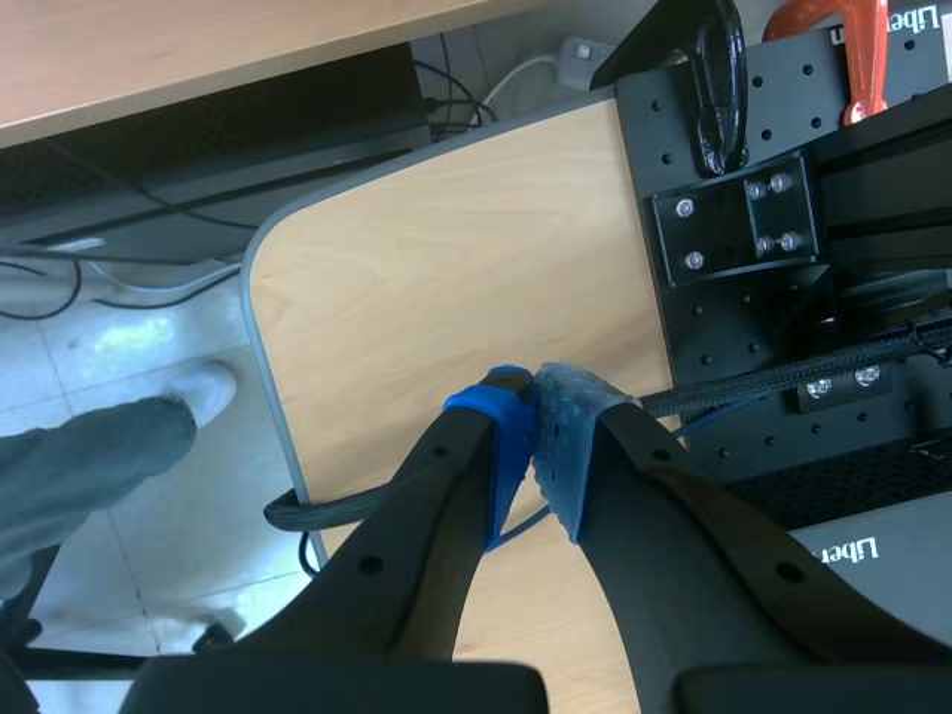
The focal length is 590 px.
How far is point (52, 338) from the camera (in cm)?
108.7
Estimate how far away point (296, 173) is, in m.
0.557
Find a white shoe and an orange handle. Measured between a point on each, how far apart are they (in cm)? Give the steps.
White shoe: pixel (206, 387), depth ≈ 103.6 cm
Orange handle: pixel (864, 55), depth ≈ 32.3 cm
Difference across the image ≈ 73.3 cm
Depth difference = 103.6 - 32.3 = 71.3 cm
Total distance = √(difference across the image² + depth difference²) = √(73.3² + 71.3²) = 102.3 cm
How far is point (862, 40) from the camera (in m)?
0.322
